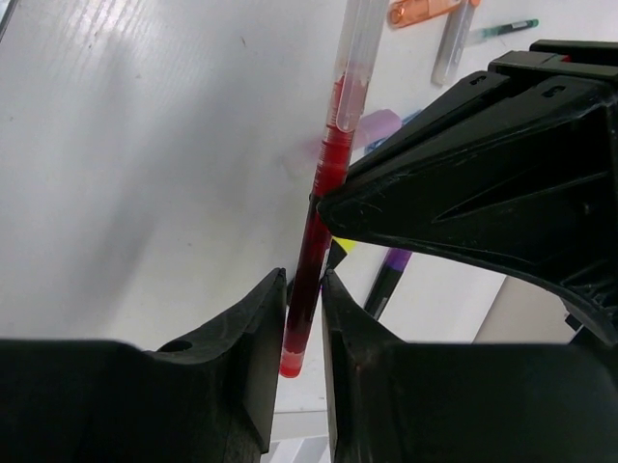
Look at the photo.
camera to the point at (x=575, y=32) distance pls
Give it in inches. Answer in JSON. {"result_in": 20.3}
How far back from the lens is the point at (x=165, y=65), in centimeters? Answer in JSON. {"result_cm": 22.9}
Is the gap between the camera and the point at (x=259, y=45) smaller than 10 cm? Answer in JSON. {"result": false}
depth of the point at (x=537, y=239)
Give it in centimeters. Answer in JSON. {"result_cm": 12.1}
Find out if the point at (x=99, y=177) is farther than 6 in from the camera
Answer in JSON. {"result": true}
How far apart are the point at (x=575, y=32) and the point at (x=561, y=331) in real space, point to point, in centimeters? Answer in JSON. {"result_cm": 43.4}
